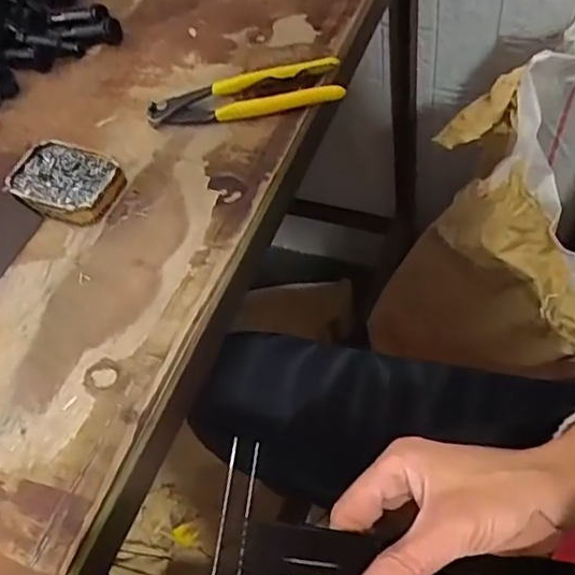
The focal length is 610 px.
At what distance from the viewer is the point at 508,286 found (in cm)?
61.5

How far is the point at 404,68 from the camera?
0.819m

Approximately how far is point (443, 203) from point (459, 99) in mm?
221

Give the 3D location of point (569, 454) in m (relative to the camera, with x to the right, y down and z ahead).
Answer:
(0.140, 0.083, 0.301)

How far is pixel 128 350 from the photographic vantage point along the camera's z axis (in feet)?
1.330

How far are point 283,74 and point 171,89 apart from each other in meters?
0.102

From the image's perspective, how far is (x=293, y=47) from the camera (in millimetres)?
538

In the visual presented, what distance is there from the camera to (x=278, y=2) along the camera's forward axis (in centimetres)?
56.5

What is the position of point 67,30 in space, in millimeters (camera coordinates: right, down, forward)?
(-214, -249, 594)

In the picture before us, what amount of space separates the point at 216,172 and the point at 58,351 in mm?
179

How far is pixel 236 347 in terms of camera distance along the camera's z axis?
47.9 centimetres

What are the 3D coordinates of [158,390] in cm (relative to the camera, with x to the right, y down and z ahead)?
(-8.2, 6.5, 38.5)

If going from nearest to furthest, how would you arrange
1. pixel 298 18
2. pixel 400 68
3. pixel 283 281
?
pixel 298 18, pixel 400 68, pixel 283 281

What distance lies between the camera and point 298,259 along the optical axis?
1.287 meters

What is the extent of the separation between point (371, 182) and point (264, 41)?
53.6 centimetres

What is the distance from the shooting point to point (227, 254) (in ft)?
1.433

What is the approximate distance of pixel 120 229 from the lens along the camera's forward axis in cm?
46.7

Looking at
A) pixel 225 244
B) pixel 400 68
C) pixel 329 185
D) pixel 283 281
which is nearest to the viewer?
pixel 225 244

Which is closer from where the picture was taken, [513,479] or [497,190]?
[513,479]

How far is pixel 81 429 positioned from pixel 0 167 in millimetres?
261

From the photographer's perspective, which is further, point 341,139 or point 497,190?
point 341,139

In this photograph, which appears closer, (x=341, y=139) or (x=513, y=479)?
(x=513, y=479)

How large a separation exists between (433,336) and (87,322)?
48.0 centimetres
